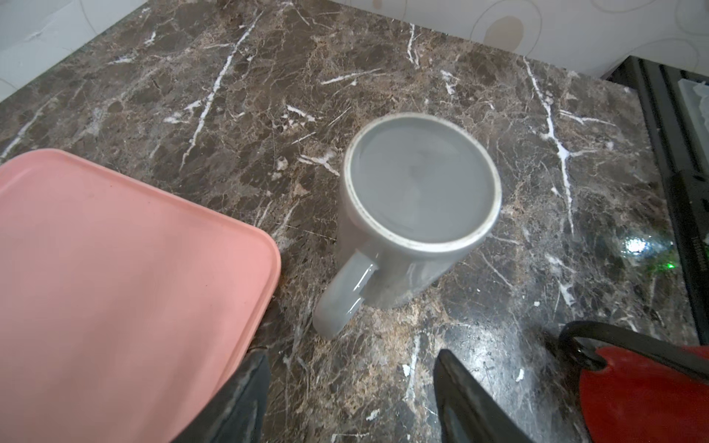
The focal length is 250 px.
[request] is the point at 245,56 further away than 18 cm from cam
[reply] Yes.
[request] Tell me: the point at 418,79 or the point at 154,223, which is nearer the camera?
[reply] point at 154,223
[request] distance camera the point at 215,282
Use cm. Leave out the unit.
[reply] 19.6
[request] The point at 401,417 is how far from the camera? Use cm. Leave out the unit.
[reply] 16.9
